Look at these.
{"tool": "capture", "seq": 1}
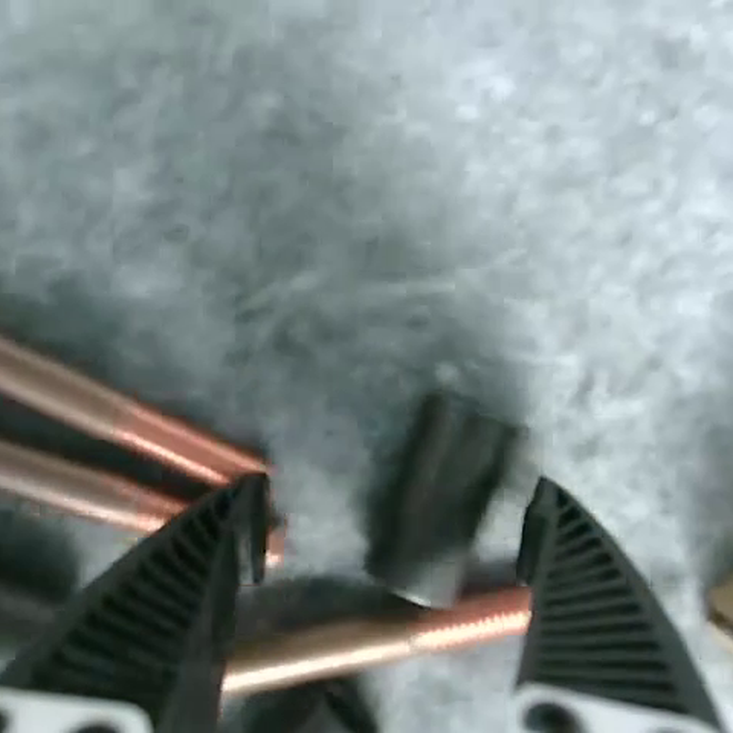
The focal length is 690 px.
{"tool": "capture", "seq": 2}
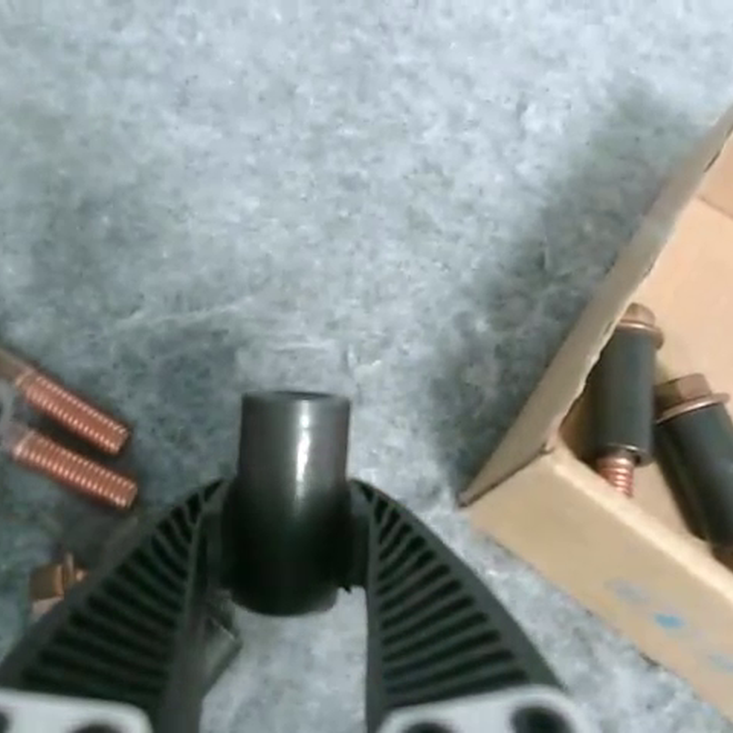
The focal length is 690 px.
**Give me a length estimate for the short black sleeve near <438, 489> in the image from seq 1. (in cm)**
3.3

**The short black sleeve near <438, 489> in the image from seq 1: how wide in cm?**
1.7

